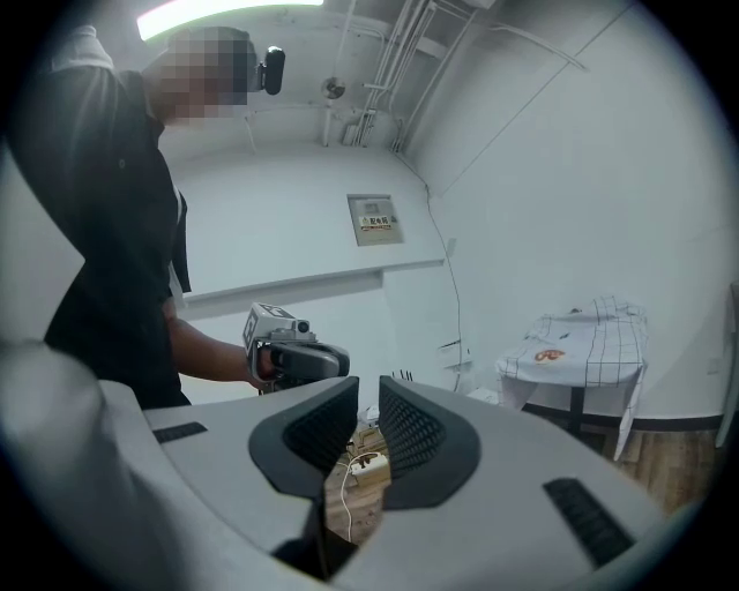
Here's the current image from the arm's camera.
When the spot at pixel 500,269 and the spot at pixel 343,163 are compared by camera distance, the farther is the spot at pixel 343,163.
In this photo, of the spot at pixel 231,389 and the spot at pixel 482,308, the more distant one is the spot at pixel 482,308.
The spot at pixel 360,277 and the spot at pixel 489,354 are 1.38 meters apart.
Looking through the camera, the spot at pixel 360,277 is about 1.52 meters away.
The distance between the lens and the spot at pixel 489,354 is 1.38 meters.
The distance between the lens and the spot at pixel 418,342 is 1.47 meters.
A straight line from the spot at pixel 500,269 to the spot at pixel 231,389 would be 2.36 meters long.
